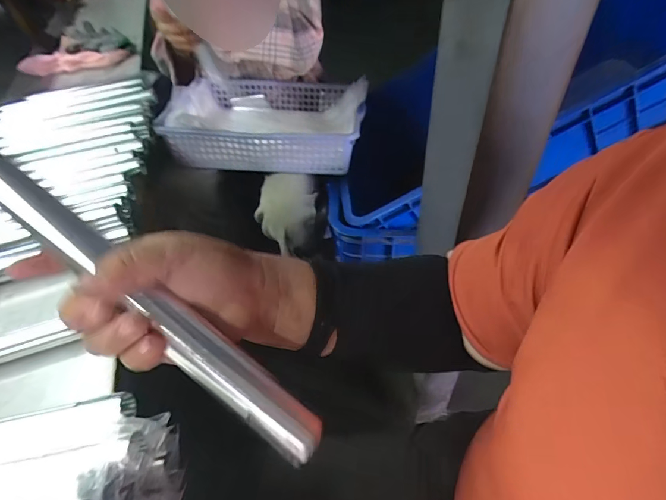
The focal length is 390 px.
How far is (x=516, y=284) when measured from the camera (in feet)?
0.851

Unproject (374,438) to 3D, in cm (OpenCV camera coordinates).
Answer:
(4.9, 22.1, 46.0)

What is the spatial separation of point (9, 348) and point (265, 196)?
422 mm

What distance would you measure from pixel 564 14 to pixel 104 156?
63.9 cm

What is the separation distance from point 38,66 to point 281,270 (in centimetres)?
100.3

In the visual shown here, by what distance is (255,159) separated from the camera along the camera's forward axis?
2.359 feet

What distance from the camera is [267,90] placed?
0.848 m

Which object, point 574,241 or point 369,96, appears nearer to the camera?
point 574,241

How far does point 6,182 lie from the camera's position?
0.727 ft

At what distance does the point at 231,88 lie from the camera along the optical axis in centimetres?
85.7

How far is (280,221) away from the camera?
70.1cm

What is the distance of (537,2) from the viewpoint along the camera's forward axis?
0.236 metres

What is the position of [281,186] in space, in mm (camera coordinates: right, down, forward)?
(-94, -116, 715)

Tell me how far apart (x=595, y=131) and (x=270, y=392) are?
0.576 metres

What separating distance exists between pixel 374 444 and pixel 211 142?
0.546m

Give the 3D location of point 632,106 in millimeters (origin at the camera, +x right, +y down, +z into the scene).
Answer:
(406, -194, 533)

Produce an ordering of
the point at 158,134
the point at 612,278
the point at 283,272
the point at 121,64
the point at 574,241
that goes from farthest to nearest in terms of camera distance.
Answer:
the point at 121,64, the point at 158,134, the point at 283,272, the point at 574,241, the point at 612,278

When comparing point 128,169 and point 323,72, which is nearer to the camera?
point 128,169

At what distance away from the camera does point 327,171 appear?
2.381 ft

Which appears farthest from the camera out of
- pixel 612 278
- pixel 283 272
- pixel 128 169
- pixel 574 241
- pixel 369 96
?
pixel 369 96

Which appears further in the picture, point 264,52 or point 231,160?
point 231,160

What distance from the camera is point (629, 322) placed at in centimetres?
18.4

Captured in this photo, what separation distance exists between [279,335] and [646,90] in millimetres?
572
